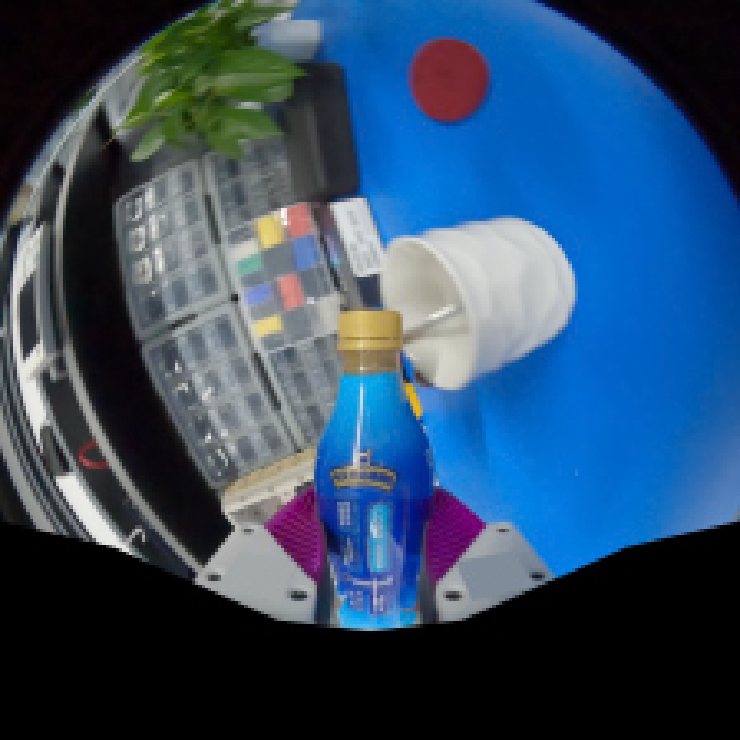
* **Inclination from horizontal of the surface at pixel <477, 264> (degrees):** 88°
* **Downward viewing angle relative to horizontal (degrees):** 17°
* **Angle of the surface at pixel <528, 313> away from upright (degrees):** 1°
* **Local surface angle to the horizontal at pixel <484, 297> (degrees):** 89°
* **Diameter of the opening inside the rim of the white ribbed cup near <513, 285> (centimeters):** 7.4 cm
